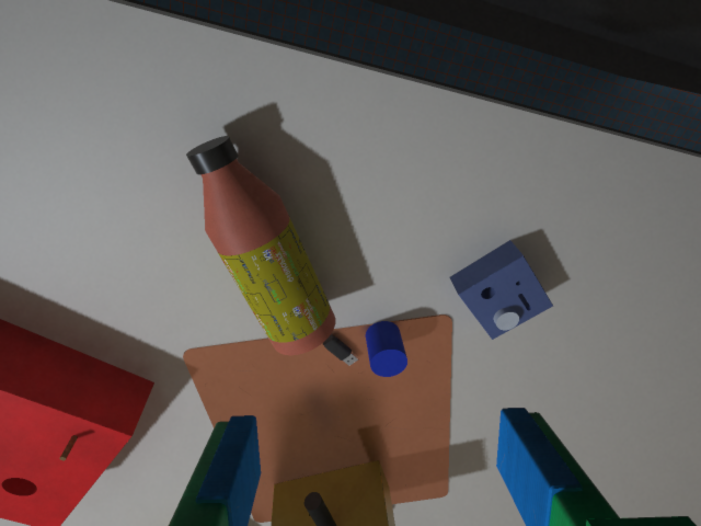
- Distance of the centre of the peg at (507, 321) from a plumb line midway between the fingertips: 0.181 m
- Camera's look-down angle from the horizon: 58 degrees
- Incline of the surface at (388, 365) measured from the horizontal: 0 degrees
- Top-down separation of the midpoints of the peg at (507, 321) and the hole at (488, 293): 0.033 m
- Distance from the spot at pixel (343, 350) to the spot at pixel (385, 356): 0.049 m
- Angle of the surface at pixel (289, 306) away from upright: 74 degrees
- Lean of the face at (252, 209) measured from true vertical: 49 degrees
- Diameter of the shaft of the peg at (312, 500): 0.018 m
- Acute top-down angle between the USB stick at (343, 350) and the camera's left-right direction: 50 degrees
